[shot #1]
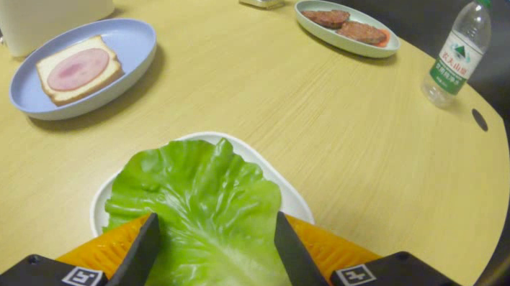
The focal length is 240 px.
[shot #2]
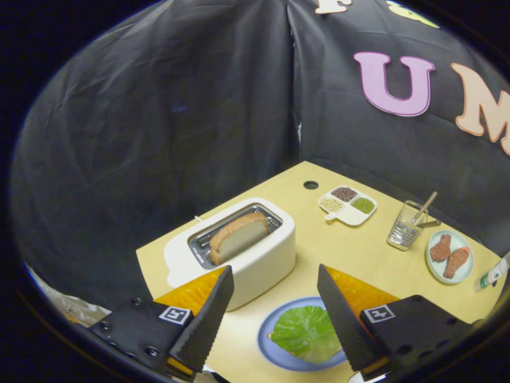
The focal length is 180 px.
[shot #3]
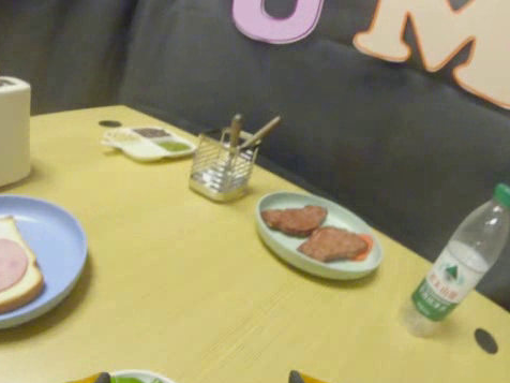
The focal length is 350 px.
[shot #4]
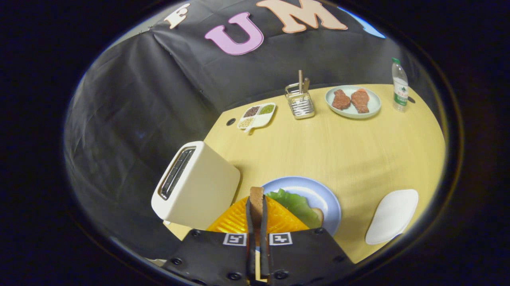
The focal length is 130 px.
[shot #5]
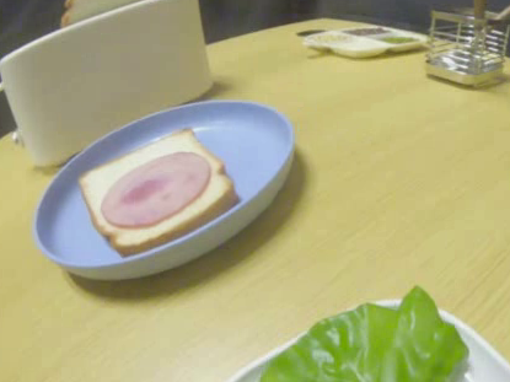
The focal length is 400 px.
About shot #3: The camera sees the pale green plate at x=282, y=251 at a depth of 44 cm.
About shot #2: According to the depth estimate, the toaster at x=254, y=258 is 23 cm from the camera.
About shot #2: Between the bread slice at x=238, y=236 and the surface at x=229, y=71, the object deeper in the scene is the surface at x=229, y=71.
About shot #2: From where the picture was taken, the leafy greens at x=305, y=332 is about 22 cm away.
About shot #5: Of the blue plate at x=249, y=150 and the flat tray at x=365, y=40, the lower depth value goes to the blue plate.
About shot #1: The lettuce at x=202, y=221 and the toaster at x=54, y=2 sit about 43 cm from each other.
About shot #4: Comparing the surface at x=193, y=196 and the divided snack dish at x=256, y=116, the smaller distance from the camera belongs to the surface at x=193, y=196.
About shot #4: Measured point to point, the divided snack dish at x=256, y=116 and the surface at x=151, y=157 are 61 cm apart.
